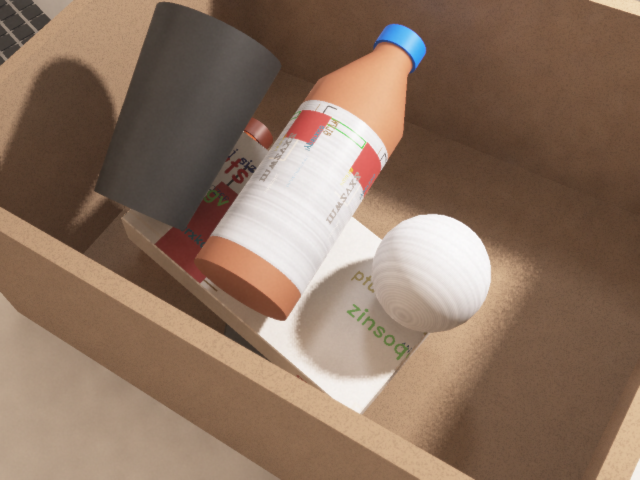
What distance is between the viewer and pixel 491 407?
500 millimetres

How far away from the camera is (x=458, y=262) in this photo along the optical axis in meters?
0.418

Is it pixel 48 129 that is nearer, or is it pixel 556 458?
pixel 556 458

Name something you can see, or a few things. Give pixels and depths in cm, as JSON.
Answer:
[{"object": "ball", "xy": [431, 273], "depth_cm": 41.6}]

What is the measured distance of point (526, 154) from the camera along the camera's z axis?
0.585 m

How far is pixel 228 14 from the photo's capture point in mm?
626

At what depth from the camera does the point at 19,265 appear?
0.443 m

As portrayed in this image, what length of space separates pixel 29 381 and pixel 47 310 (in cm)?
7.3

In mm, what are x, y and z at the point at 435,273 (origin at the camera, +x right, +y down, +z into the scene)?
(61, 18, 416)

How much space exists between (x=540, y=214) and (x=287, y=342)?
22.6 centimetres

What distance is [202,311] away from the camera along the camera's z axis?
22.00 inches

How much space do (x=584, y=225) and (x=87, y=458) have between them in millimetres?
375

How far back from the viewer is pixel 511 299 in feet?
1.772

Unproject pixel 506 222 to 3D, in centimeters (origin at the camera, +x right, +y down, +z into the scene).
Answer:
(13.5, -1.3, 57.5)

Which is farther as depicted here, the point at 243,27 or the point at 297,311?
the point at 243,27

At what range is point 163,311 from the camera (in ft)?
1.207

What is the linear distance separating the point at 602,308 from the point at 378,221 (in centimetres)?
16.7

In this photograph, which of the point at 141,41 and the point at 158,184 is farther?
the point at 141,41
